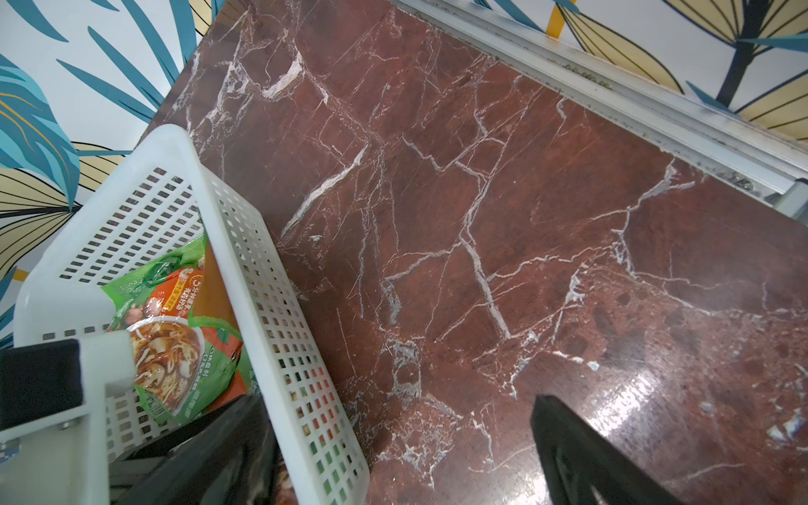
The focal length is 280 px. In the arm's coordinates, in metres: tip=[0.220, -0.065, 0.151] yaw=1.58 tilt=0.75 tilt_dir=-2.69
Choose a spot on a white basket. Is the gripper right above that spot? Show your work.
White basket: at (139, 218)
Going straight down, the gripper lands at: (465, 353)
Gap right in the image ≈ -0.295 m
Gap up in the image ≈ 0.109 m
Image right, in the arm's axes = (cos(yaw), sin(yaw)) = (cos(1.58), sin(1.58)) = (-0.009, 1.000)
Image up, in the arm's axes = (-sin(yaw), cos(yaw)) = (-1.000, -0.009)
Move = gap right · image right + gap up · image up = -0.295 · (-0.009, 1.000) + 0.109 · (-1.000, -0.009) = (-0.106, -0.296) m
Goal = tip + move = (0.220, -0.065) + (-0.106, -0.296) = (0.114, -0.361) m
Length of the move = √((-0.106)² + (-0.296)²) = 0.314 m
Lined up (within 0.02 m)? 0.314 ≥ 0.02, so no
